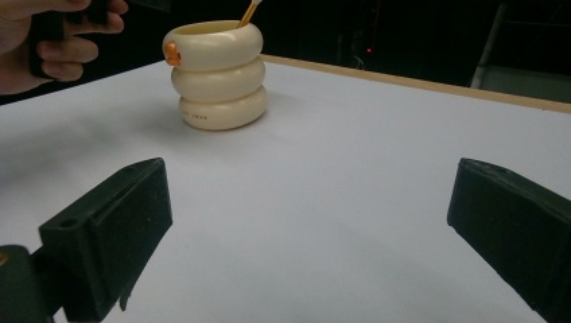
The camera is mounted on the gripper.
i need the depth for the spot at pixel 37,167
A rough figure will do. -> 11 inches.
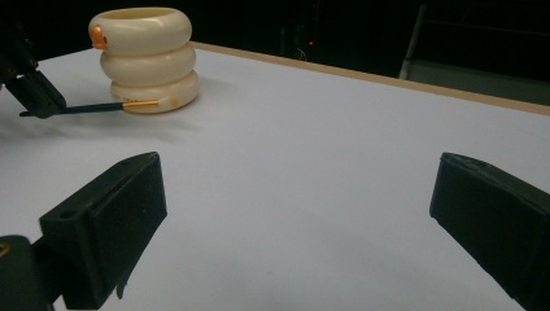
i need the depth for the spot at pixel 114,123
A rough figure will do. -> 12 inches.
